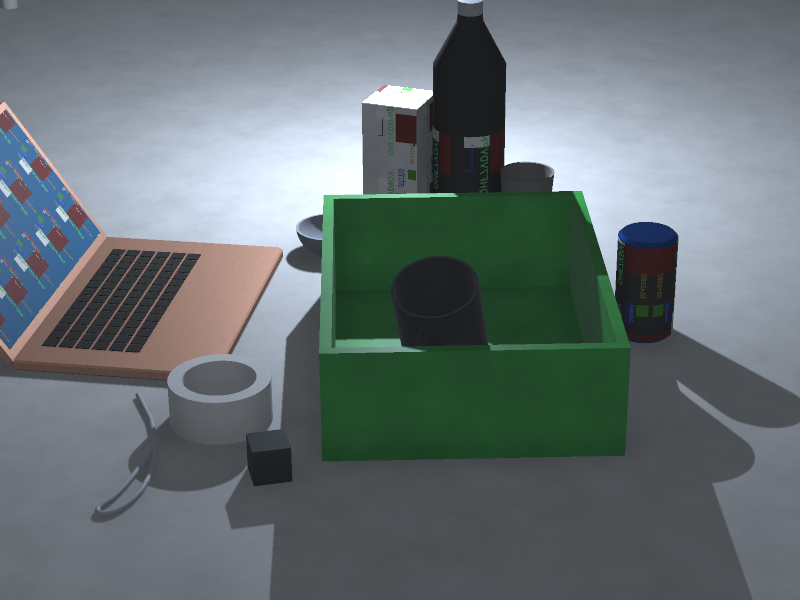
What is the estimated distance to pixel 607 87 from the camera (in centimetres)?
280.9

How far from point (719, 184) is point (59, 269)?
893 millimetres

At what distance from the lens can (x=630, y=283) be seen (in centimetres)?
199.7

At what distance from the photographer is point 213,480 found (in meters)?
1.77

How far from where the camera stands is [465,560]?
5.381 feet

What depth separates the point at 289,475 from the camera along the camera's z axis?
1.76m

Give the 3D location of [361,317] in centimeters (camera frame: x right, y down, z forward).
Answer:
(-4.4, 2.0, 208.2)

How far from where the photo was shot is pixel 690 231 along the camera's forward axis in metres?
2.31

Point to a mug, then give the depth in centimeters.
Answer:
(437, 297), 187.5 centimeters

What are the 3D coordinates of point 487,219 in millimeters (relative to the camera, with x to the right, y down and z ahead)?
(102, -93, 2113)

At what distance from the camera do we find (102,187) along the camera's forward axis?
2.45 m

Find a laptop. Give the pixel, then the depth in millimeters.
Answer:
[108,282], 2148 millimeters

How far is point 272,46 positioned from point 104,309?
1027 millimetres

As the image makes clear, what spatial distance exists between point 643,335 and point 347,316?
0.34 m

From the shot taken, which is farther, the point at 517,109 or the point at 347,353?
the point at 517,109

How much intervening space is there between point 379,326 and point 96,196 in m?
0.55

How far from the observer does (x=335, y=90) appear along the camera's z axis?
110.43 inches

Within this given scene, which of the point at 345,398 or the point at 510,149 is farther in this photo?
the point at 510,149

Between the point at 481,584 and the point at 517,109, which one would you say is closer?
the point at 481,584
